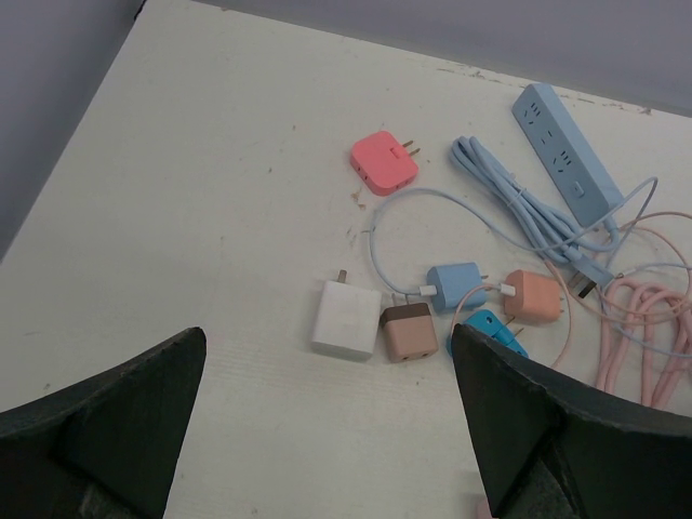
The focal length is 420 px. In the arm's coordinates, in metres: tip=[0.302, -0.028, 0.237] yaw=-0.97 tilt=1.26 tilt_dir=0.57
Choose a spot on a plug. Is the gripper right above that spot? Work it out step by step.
Plug: pixel (381, 161)
Spot straight below the gripper: (310, 401)
Offset right in the picture ≈ 0.064 m
Offset up in the picture ≈ 0.239 m
Picture right, in the arm's axes = (cos(yaw), sin(yaw)) = (cos(-0.97), sin(-0.97)) = (0.565, -0.825)
Picture up, in the arm's axes = (-sin(yaw), cos(yaw)) = (0.825, 0.565)
Move = offset right × picture right + offset up × picture up = 0.064 × (0.565, -0.825) + 0.239 × (0.825, 0.565) = (0.233, 0.082) m
Goal = tip + move = (0.302, -0.028) + (0.233, 0.082) = (0.535, 0.054) m
Length of the move = √(0.233² + 0.082²) = 0.247 m
Lined up (within 0.02 m)? 0.247 ≥ 0.02, so no
